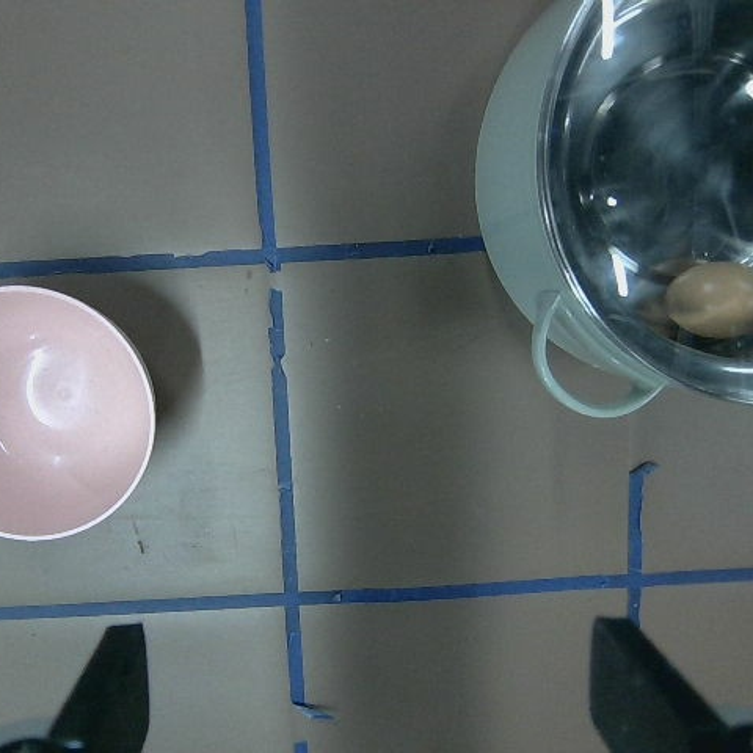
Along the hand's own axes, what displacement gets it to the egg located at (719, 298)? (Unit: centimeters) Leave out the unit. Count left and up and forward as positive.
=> (-19.0, 7.4, 21.2)
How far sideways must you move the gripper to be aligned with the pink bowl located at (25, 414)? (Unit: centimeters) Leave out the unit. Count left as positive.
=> 19.8
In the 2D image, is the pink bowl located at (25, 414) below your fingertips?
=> no
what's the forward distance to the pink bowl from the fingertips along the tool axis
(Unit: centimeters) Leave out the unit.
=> 31.5
